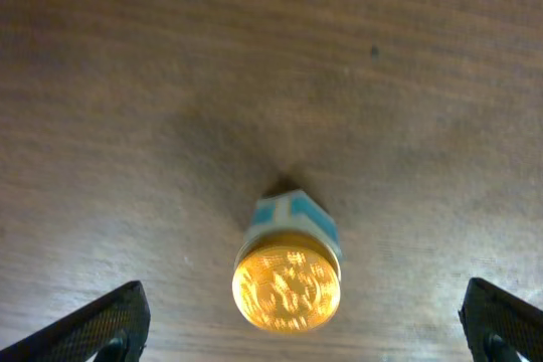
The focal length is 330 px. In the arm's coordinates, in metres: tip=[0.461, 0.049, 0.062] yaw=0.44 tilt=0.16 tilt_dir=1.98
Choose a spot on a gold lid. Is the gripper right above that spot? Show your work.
Gold lid: at (286, 291)
Where the gripper would land: (306, 258)
Offset right in the picture ≈ -0.007 m
Offset up in the picture ≈ -0.013 m
Picture right, in the arm's axes = (cos(yaw), sin(yaw)) = (cos(0.44), sin(0.44)) = (0.905, 0.426)
Picture up, in the arm's axes = (-sin(yaw), cos(yaw)) = (-0.426, 0.905)
Move = offset right * picture right + offset up * picture up = -0.007 * (0.905, 0.426) + (-0.013) * (-0.426, 0.905) = (-0.001, -0.015) m
New position = tip + move = (0.461, 0.049) + (-0.001, -0.015) = (0.460, 0.034) m
Distance to move = sqrt((-0.001)^2 + (-0.015)^2) = 0.015 m
Lined up (within 0.02 m)? 0.015 < 0.02, so yes
